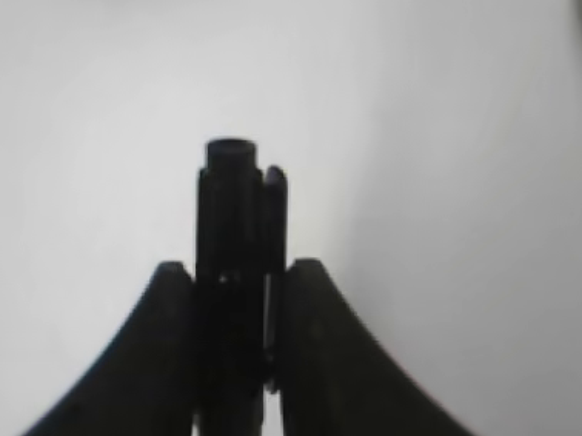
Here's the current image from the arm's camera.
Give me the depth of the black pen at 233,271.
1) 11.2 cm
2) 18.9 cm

1) 11.2 cm

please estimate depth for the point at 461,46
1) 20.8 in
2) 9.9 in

2) 9.9 in

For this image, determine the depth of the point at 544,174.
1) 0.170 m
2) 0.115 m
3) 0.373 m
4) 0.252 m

4) 0.252 m

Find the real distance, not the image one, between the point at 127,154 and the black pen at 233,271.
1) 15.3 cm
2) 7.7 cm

1) 15.3 cm

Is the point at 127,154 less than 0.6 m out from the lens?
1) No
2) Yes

2) Yes

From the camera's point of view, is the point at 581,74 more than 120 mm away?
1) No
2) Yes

2) Yes

